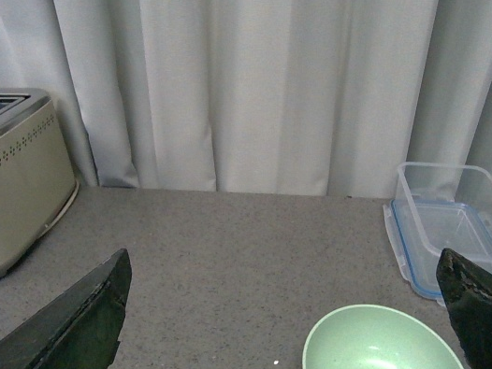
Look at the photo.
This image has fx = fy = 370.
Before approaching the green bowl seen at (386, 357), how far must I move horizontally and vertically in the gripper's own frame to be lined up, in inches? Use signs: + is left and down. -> [-5.1, 10.6]
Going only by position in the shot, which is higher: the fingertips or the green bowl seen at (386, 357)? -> the fingertips
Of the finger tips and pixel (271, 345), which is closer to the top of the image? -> the finger tips
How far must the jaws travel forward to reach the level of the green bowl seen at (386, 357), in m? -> 0.150
